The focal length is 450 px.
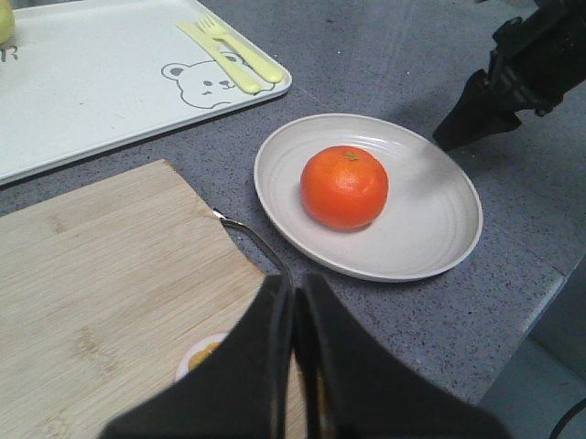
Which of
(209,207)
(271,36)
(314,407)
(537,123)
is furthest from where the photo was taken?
(271,36)

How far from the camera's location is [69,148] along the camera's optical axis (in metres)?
0.391

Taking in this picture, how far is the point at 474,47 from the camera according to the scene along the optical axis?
69.0 centimetres

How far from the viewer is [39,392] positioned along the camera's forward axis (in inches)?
9.56

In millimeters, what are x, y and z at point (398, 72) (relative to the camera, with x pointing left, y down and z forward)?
(-138, -167, 595)

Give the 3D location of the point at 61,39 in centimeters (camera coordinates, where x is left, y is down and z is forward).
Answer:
(26.1, -17.9, 50.9)

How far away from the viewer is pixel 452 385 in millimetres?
301

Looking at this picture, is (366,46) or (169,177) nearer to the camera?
(169,177)

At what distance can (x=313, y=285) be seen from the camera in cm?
11.2

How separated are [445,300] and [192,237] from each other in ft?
0.654

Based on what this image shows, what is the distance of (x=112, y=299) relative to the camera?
0.941 feet

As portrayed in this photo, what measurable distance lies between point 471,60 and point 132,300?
578 millimetres

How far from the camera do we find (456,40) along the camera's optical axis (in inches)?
27.41

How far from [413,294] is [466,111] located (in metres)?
0.162

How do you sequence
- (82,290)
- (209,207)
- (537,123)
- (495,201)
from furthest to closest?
(537,123)
(495,201)
(209,207)
(82,290)

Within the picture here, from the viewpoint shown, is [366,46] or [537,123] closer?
[537,123]

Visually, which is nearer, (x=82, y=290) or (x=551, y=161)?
(x=82, y=290)

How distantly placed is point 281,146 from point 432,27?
434 mm

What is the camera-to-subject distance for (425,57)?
640 mm

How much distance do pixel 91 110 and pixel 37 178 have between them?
0.316ft

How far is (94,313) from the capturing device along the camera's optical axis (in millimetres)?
279

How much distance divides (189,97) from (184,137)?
2.46 inches

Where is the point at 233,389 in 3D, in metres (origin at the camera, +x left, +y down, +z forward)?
(0.009, 0.028, 0.068)
